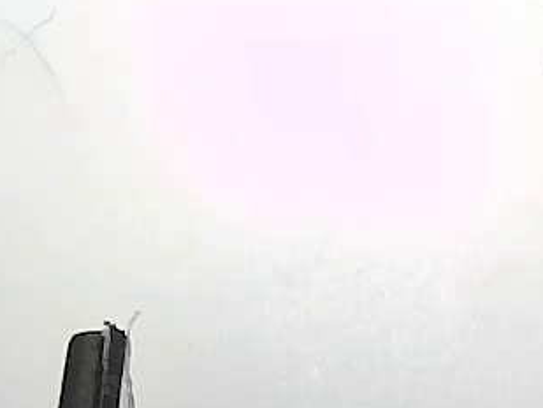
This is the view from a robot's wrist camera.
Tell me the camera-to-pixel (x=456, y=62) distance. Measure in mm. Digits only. 229
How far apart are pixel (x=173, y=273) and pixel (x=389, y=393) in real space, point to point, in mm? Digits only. 43
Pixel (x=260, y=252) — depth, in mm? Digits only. 213
